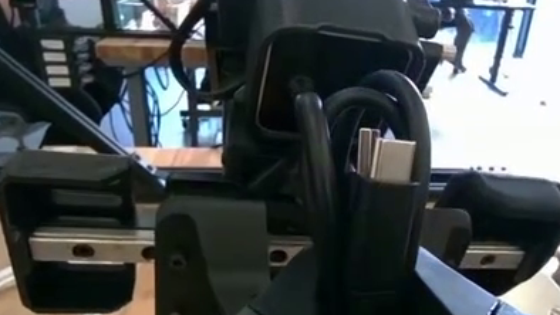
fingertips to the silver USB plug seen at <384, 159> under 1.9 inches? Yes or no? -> Yes.
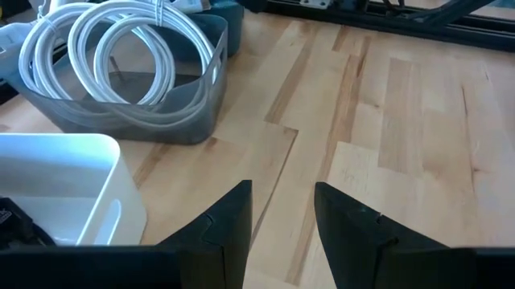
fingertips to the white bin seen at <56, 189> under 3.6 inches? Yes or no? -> No.
